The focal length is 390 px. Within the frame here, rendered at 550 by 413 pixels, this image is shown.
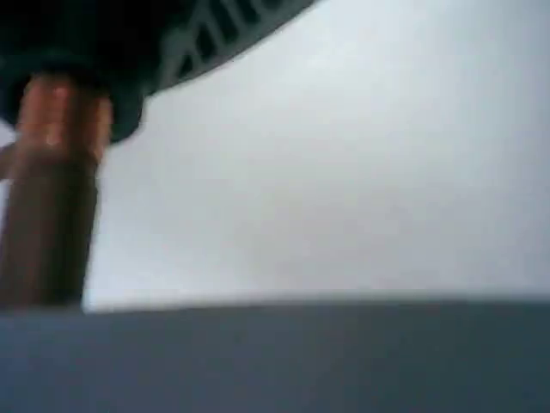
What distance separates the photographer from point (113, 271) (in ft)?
0.82

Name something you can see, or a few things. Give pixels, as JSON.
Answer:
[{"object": "copper sleeve", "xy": [49, 193]}]

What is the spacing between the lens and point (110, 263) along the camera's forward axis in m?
0.25

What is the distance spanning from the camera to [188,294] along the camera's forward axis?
0.25 metres

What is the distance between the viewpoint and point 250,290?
0.844ft
